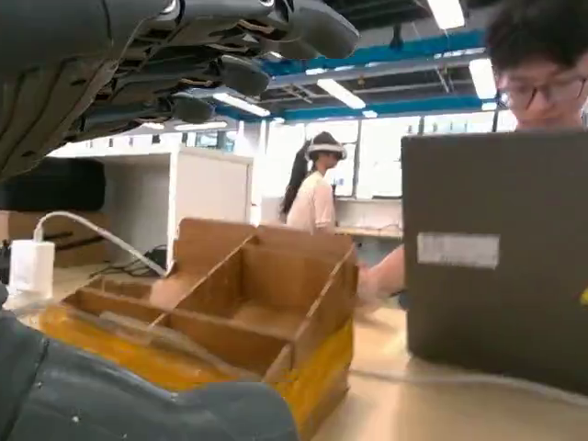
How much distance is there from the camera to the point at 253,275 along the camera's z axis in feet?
1.058

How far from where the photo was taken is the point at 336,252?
317 mm

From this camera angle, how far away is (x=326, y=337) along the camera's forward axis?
0.263 metres

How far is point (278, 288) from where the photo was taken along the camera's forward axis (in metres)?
0.317

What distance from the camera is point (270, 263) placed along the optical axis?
0.315 meters

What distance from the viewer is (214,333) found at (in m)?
0.231
